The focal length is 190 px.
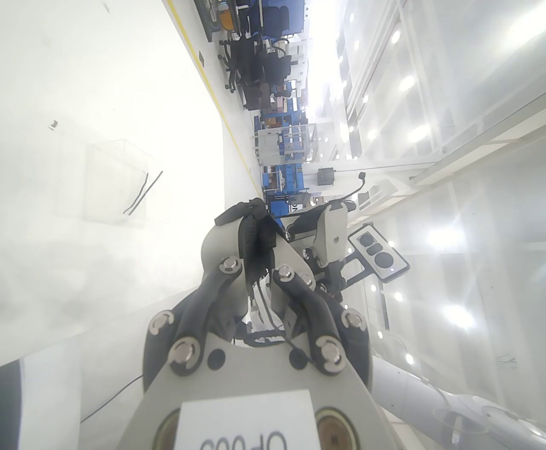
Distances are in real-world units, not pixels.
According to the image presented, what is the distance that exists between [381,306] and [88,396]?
6446 mm

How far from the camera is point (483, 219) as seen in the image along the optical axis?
3.56m

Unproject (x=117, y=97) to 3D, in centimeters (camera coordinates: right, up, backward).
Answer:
(-20.4, 17.8, -26.9)

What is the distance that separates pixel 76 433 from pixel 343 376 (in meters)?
0.80

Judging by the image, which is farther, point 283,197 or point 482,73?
point 283,197

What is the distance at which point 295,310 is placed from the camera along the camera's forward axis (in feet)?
0.27

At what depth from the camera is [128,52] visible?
0.29 m

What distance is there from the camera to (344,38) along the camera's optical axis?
197.28 inches

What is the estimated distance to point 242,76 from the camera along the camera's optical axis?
322.3cm

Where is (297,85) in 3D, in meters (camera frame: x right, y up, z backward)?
(0.778, 3.126, -4.286)

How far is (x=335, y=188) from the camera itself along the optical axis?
18.720ft

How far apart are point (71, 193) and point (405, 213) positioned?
633.3 cm

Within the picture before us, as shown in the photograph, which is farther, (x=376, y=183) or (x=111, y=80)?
(x=376, y=183)

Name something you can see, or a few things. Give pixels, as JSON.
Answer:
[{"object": "clear box", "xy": [98, 169]}]

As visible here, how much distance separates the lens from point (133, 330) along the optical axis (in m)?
1.05

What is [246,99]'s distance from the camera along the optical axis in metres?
3.93

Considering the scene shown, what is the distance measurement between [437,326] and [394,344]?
1327 mm

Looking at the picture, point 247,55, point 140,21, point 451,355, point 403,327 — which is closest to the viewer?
point 140,21
